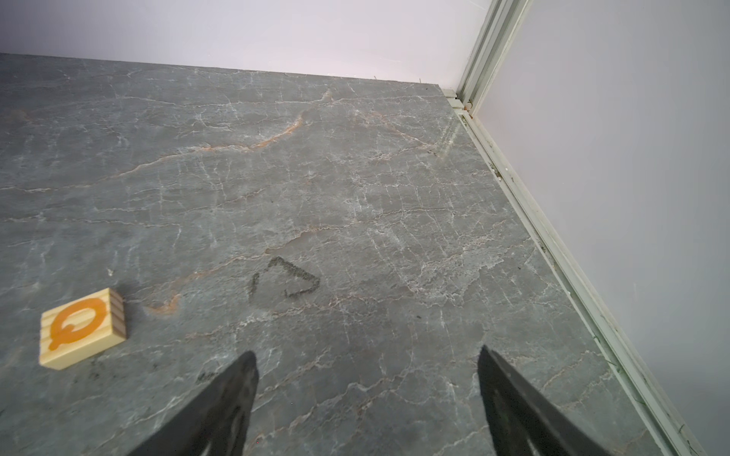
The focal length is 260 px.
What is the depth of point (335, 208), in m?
0.235
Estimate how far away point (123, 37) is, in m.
0.304
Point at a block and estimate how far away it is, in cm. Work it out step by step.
Position in the image: (82, 326)
Opposite edges: (70, 302), (90, 355)
Size in the image = √((90 - 70)² + (355 - 302)²) = 57 px
True size ≈ 3.1 cm
Depth = focal length × true size / size in the image = 260 × 3.1 / 57 = 14.1 cm
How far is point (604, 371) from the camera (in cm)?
18.7
